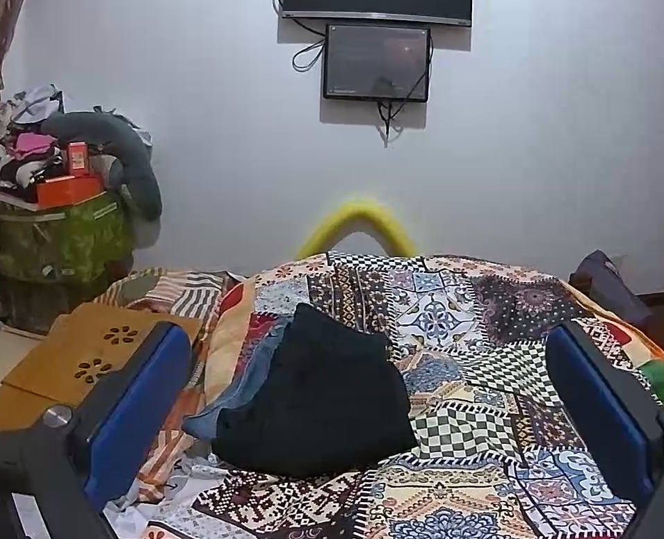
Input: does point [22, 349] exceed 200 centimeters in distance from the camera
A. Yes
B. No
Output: B.
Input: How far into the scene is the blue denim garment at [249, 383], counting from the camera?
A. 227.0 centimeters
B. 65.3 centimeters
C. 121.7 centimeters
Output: B.
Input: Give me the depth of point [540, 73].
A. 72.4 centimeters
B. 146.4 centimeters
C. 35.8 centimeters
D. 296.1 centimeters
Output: B.
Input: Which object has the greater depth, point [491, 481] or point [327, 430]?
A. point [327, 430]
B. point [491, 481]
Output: A.
